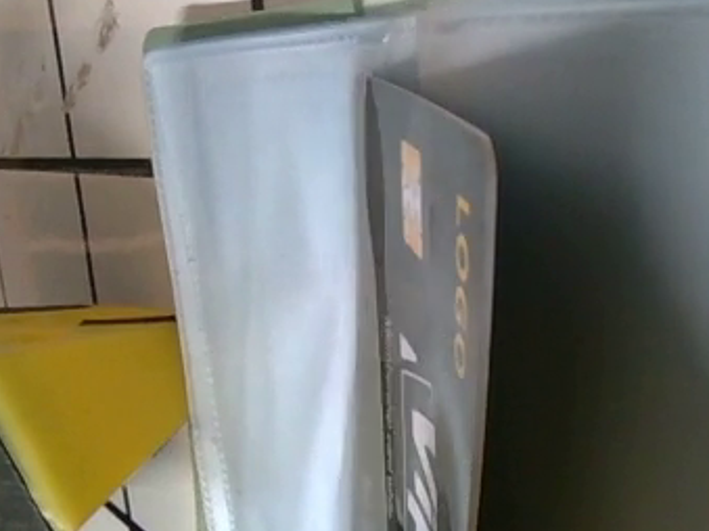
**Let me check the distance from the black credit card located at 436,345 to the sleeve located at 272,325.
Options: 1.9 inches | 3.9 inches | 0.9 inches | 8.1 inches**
1.9 inches

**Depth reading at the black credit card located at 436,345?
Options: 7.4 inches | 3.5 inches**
3.5 inches

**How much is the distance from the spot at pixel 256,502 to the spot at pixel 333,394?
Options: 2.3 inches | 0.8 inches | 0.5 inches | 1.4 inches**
1.4 inches

